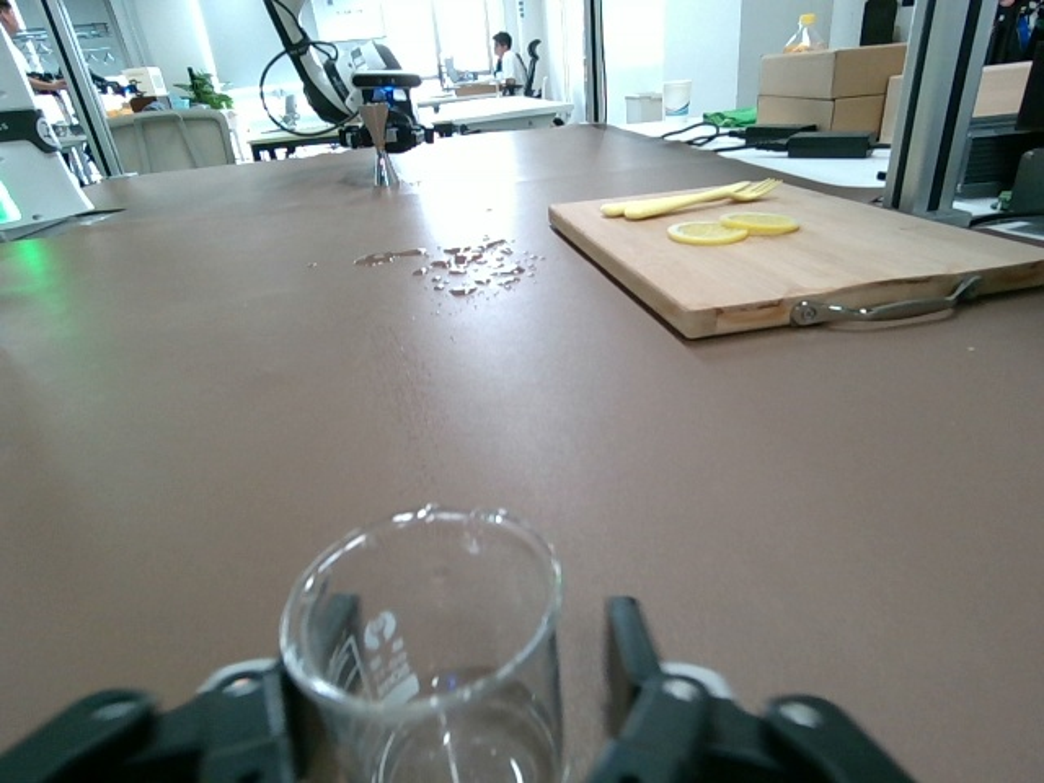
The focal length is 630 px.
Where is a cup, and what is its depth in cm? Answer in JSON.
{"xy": [418, 623], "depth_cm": 15.5}
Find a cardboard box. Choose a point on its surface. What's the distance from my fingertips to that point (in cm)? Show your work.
Where the fingertips would meet: at (484, 624), depth ≈ 16.4 cm
Cardboard box: at (836, 72), depth ≈ 94.5 cm
Forward = object depth - fingertip depth = 94.5 - 16.4 = 78.1 cm
Right of the fingertips ≈ 47.9 cm
Down from the fingertips ≈ -54.6 cm
Distance = √(forward² + right² + down²) = √(78.1² + 47.9² + (-54.6)²) = 106.7 cm
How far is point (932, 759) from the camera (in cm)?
13.4
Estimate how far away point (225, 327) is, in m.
0.431
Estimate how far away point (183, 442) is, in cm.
29.0
